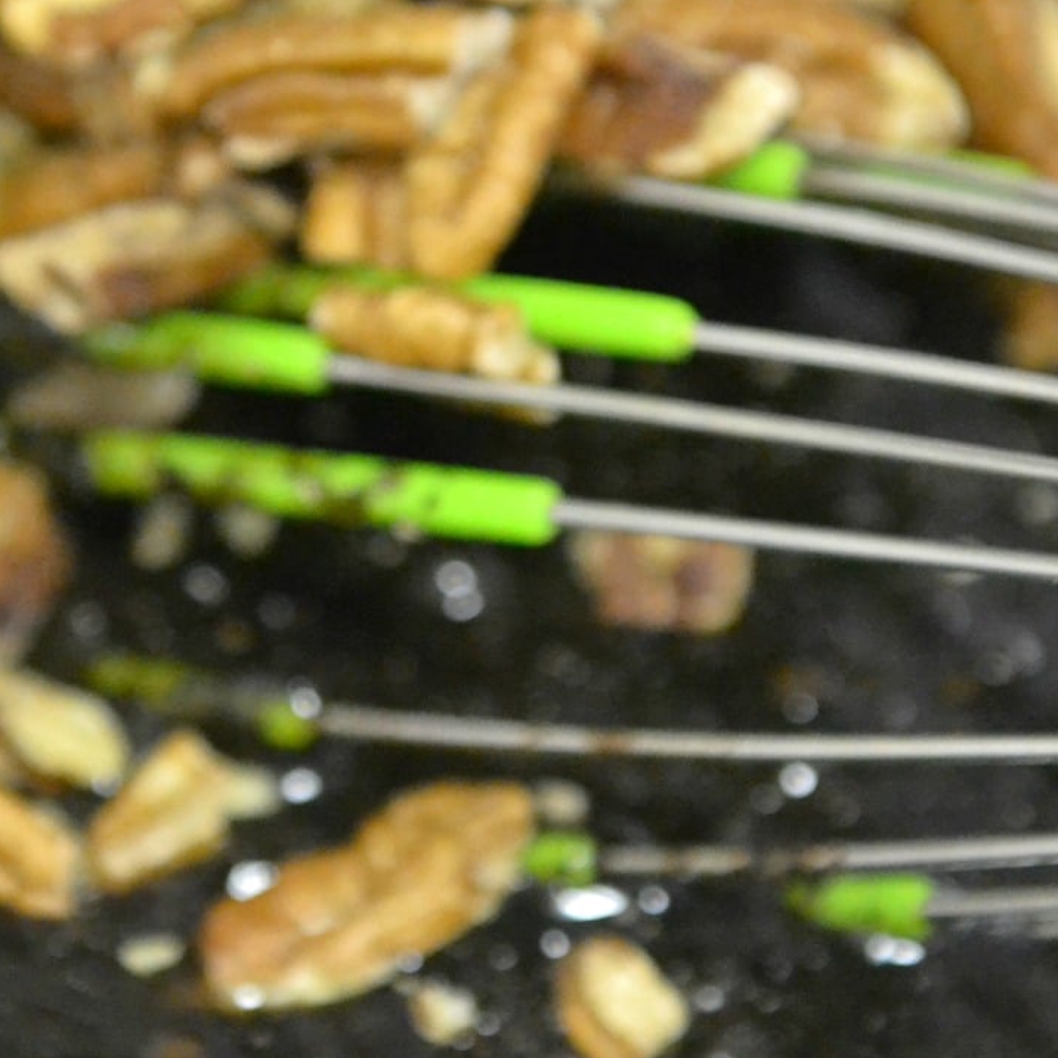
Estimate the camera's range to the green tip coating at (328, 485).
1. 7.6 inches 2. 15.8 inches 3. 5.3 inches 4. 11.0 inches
1. 7.6 inches
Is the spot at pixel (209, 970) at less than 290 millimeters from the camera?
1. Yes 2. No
1. Yes
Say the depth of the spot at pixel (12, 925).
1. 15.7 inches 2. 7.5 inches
2. 7.5 inches
